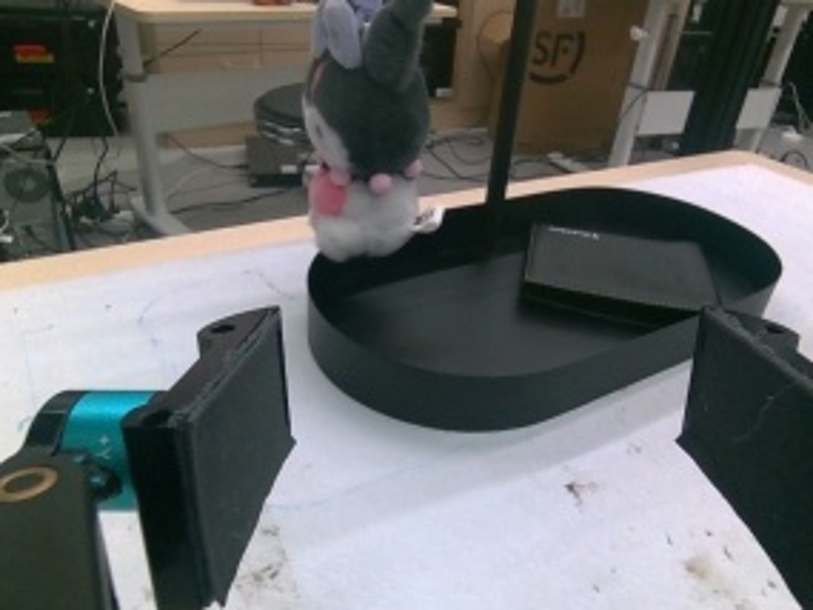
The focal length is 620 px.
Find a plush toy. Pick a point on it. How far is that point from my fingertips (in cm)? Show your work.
Where the fingertips would meet: at (486, 383), depth ~ 11.4 cm
Plush toy: at (363, 89), depth ~ 27.6 cm
Forward = object depth - fingertip depth = 27.6 - 11.4 = 16.2 cm
Right of the fingertips ~ -4.1 cm
Down from the fingertips ~ -12.0 cm
Distance = sqrt(forward**2 + right**2 + down**2) = sqrt(16.2**2 + (-4.1)**2 + (-12.0)**2) = 20.6 cm
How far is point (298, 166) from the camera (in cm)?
216.5
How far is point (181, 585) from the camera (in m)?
0.075
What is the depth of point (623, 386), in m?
0.299
